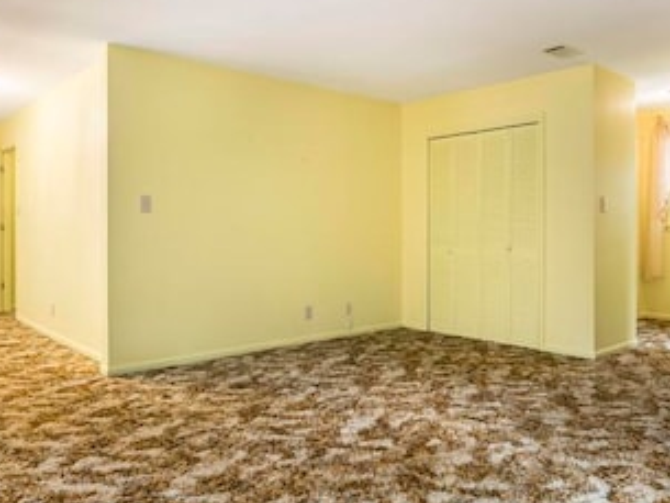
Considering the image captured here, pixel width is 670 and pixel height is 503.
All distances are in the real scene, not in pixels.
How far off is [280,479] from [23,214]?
5120 millimetres

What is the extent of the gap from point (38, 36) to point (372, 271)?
11.8 ft

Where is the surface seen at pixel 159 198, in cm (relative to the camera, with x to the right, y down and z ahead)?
(-134, -41, 445)

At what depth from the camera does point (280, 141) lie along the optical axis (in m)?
5.21

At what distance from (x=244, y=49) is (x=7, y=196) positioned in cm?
449

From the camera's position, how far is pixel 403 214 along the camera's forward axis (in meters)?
6.32

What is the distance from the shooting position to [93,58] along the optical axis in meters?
4.42

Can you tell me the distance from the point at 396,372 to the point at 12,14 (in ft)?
11.3

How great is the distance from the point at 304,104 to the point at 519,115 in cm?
192

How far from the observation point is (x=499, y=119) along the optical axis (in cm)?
540

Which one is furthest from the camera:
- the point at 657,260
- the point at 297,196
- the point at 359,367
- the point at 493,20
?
the point at 657,260

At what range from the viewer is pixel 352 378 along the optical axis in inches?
165

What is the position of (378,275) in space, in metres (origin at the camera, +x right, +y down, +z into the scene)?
(0.44, 0.24, 6.12)

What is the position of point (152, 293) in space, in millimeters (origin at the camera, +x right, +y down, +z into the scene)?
(-1371, 305, 4426)

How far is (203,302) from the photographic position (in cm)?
472

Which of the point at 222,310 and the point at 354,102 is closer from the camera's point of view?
the point at 222,310

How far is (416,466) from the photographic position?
2.69m

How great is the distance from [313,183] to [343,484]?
340 cm

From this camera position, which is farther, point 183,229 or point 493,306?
point 493,306

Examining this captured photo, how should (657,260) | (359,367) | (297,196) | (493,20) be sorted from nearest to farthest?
(493,20), (359,367), (297,196), (657,260)

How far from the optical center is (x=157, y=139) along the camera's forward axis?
4416 mm

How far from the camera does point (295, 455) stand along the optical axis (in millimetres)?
2800

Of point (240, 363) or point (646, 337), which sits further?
point (646, 337)
